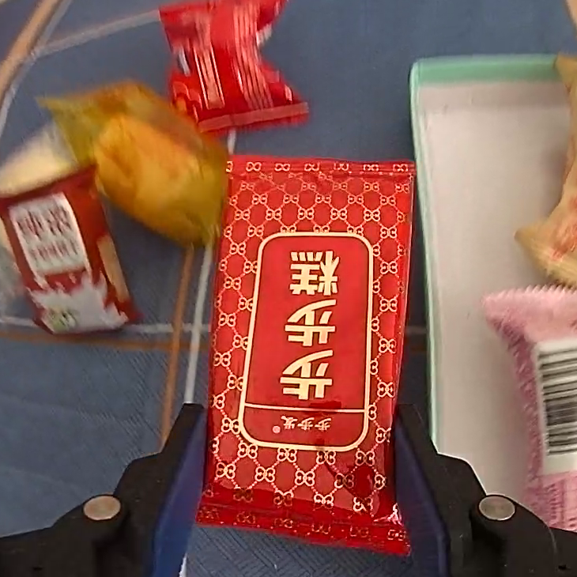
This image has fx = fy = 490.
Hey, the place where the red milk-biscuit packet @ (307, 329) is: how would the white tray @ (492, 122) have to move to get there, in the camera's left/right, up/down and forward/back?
Left: 8.9 cm; down: 8.7 cm; back: 8.6 cm
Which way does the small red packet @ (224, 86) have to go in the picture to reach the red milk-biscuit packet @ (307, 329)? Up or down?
Down
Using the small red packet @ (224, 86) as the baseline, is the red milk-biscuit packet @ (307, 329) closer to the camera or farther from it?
Closer
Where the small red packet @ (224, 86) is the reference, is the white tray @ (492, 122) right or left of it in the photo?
Right
